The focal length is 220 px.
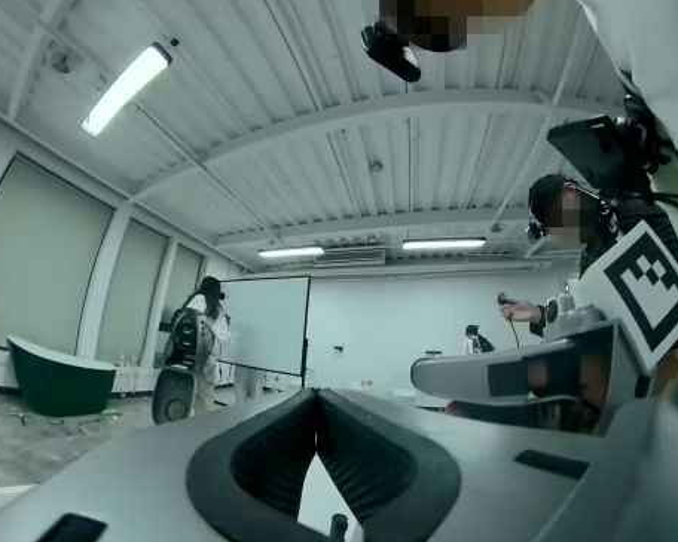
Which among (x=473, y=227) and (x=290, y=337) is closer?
(x=290, y=337)

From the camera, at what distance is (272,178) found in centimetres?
349.5

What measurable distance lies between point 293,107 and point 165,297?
4.75 metres

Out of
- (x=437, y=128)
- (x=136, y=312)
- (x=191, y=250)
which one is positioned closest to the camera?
(x=437, y=128)

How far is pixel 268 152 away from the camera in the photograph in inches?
116.40

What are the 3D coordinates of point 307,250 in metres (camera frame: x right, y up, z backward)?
(-0.731, 0.485, -5.115)

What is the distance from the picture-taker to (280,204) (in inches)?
164.65

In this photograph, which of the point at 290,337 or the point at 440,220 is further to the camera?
the point at 440,220

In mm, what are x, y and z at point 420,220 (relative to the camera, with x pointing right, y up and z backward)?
(1593, 995, -4301)

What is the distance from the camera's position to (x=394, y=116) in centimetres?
218.4

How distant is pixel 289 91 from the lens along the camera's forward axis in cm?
212.8

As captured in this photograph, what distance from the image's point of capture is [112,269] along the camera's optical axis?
304.3 cm

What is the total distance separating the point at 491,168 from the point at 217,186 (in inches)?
171.03

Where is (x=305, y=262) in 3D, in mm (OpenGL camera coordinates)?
(-983, 269, -6558)

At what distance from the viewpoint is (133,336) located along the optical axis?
11.248ft

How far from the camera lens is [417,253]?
6000 mm

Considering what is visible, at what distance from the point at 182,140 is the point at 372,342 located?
602.1 centimetres

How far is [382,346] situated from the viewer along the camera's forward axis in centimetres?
584.4

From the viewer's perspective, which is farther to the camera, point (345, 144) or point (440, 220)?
point (440, 220)

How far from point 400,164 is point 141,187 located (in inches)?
177.88

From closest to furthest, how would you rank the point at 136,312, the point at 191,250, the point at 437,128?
the point at 437,128 < the point at 136,312 < the point at 191,250

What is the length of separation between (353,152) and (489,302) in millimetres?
5356

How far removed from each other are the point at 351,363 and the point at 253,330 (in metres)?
3.65
